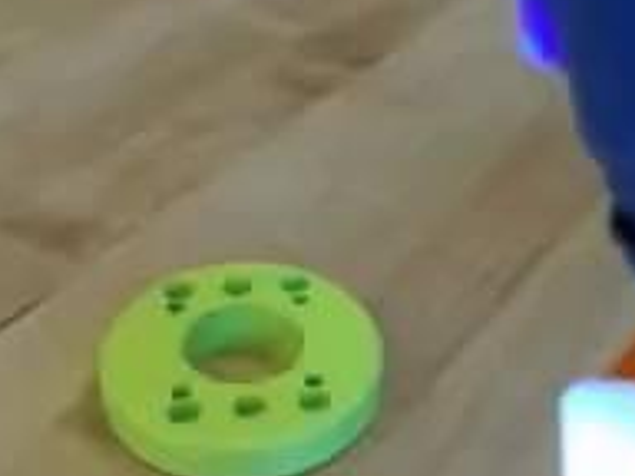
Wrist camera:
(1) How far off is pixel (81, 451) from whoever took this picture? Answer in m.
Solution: 0.382 m
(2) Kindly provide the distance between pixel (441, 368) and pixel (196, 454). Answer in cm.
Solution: 9.4 cm
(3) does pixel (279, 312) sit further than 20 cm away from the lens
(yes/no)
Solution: Yes
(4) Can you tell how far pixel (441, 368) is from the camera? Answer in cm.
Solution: 41.2 cm
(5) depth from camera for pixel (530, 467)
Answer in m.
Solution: 0.375 m
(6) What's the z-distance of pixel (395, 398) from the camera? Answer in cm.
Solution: 40.0 cm
